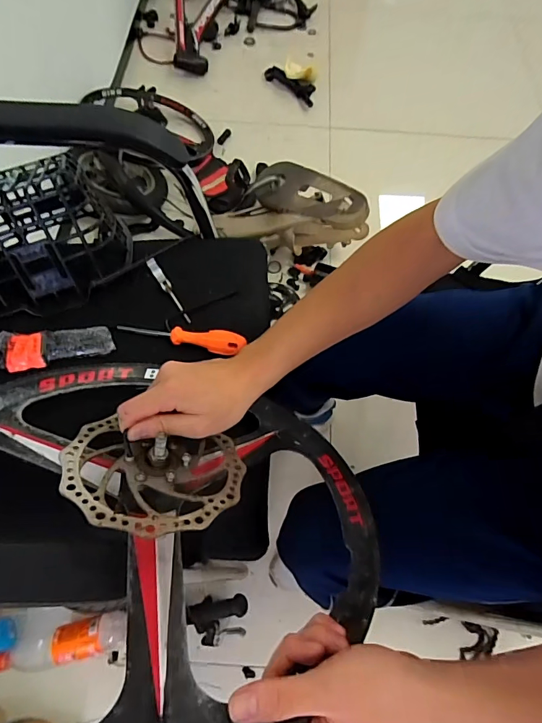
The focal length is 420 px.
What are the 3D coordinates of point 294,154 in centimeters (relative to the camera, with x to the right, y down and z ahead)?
(8.9, -76.9, 154.8)

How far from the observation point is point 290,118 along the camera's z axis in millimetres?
1441

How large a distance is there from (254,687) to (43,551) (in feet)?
0.611

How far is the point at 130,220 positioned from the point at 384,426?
35.94 inches

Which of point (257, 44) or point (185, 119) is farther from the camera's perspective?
point (257, 44)

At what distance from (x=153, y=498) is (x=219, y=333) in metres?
0.266

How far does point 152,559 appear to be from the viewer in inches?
12.68

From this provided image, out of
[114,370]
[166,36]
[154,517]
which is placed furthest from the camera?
[166,36]

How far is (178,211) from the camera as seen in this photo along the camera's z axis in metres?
1.281

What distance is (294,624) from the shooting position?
836 mm

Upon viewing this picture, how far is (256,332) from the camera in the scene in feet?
2.100

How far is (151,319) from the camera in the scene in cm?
65.8

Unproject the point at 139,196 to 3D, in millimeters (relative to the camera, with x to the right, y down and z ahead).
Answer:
(-364, -457, 1154)

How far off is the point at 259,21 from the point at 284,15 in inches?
4.11

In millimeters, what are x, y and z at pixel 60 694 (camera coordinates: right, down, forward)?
(-407, 644, 804)

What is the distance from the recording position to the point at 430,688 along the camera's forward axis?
248 millimetres

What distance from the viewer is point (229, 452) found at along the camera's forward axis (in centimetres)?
39.9

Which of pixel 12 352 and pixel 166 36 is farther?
pixel 166 36

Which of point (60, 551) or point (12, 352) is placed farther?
point (12, 352)

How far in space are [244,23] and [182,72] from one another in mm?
393

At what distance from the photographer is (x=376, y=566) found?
1.154 feet

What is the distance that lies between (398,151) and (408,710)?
1.848 metres

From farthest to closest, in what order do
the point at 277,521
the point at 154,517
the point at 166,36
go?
the point at 166,36
the point at 277,521
the point at 154,517
